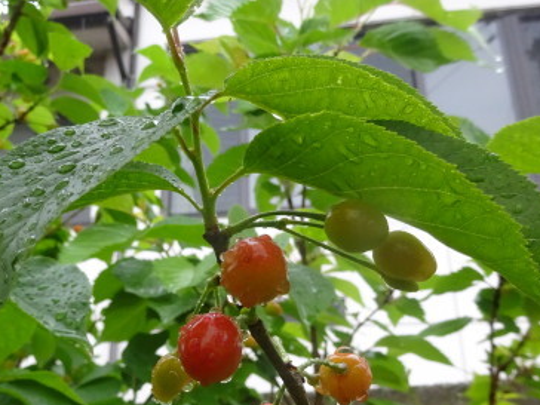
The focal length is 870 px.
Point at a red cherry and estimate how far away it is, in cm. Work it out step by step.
Pixel: (255, 270)
Edge pixels: (249, 238), (260, 303)
Size in pixels = √((260 − 249)² + (303 − 238)²) = 66 px
Actual size ≈ 1.5 cm
Distance from the camera = focal length × actual size ÷ size in pixels = 870 × 1.5 ÷ 66 = 19.8 cm
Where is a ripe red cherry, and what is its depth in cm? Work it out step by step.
Pixel: (209, 347)
Edge pixels: (206, 384), (214, 312)
Size in pixels = √((214 − 206)² + (384 − 312)²) = 72 px
Actual size ≈ 1.7 cm
Distance from the camera = focal length × actual size ÷ size in pixels = 870 × 1.7 ÷ 72 = 20.5 cm
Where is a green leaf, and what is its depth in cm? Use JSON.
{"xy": [399, 187], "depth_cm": 17.7}
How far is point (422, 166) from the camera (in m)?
0.170
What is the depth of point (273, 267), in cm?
20.0
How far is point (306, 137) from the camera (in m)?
0.183
